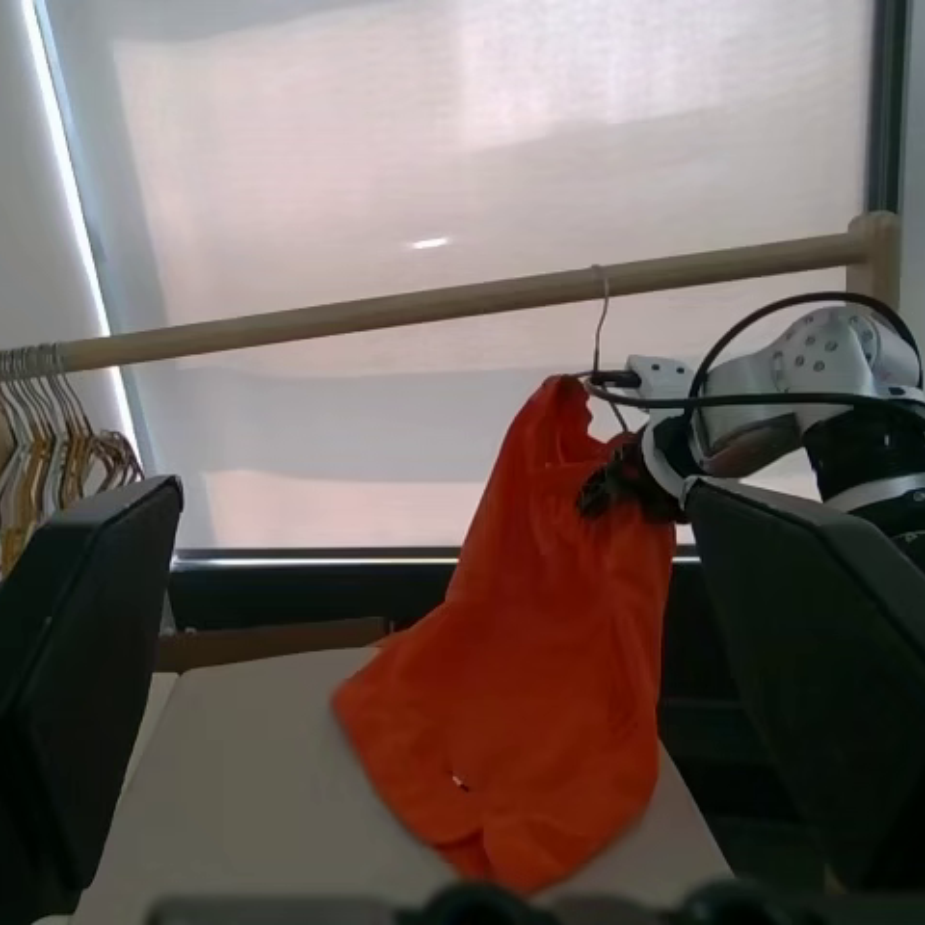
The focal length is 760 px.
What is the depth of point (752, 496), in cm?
9.2
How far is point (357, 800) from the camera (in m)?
0.541
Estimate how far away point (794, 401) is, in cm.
38.0
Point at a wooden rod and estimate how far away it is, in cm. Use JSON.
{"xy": [846, 249], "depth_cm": 55.0}
